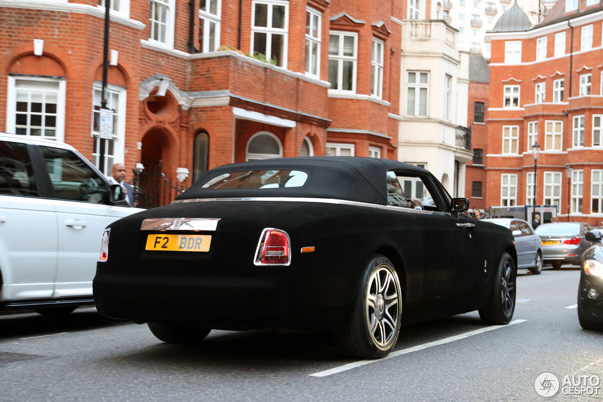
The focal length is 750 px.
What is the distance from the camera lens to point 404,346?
6574 millimetres

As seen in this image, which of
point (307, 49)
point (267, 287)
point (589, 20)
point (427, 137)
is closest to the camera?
point (267, 287)

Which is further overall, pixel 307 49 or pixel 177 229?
pixel 307 49

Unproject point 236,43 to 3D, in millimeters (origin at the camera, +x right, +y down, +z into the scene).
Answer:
(-1727, -4207, 20109)

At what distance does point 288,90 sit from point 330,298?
15548 mm

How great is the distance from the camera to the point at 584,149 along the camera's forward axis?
53469 millimetres

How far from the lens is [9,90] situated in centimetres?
1466

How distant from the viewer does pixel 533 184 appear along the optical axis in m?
58.7

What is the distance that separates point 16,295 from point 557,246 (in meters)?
19.6

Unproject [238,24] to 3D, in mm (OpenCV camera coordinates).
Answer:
(-1689, -4710, 20109)

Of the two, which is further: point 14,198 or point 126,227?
point 14,198

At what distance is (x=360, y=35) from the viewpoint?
2428cm

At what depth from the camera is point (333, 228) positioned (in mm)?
5398

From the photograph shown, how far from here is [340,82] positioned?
79.0 ft

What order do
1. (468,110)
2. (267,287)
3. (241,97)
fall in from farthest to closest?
1. (468,110)
2. (241,97)
3. (267,287)

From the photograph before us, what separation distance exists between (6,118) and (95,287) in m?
10.2

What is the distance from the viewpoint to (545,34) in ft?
196

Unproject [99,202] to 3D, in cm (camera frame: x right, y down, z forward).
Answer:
(-214, 2, 799)

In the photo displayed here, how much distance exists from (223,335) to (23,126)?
370 inches

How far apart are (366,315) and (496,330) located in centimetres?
285

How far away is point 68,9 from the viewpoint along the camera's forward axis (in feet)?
48.3

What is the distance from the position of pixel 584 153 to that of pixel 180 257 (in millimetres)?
52799

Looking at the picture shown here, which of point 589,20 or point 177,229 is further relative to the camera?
point 589,20
